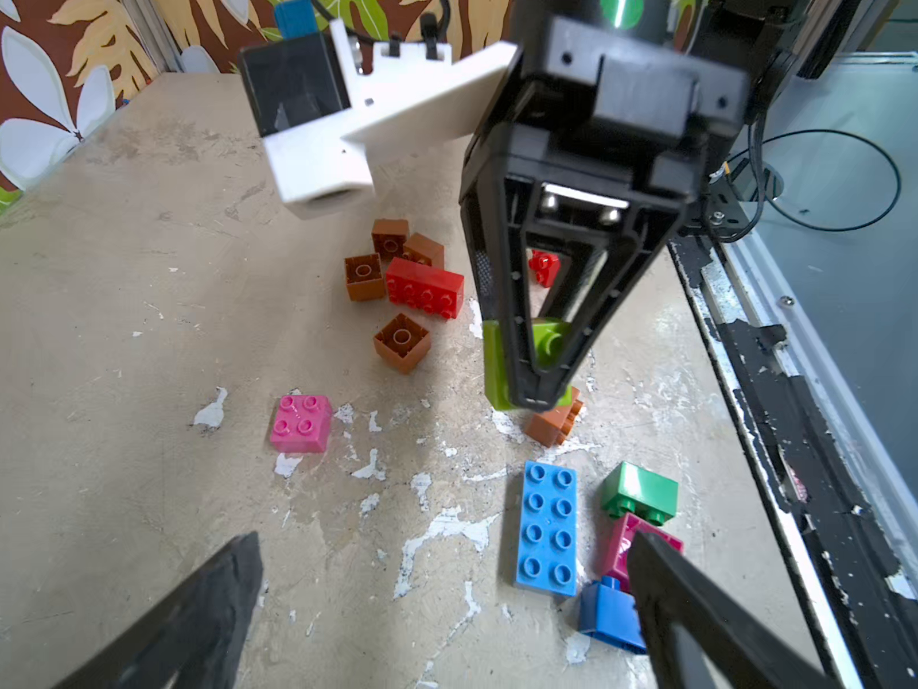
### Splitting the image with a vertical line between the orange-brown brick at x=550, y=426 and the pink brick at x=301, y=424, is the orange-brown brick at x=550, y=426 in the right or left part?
right

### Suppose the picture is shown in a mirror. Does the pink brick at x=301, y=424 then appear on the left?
no

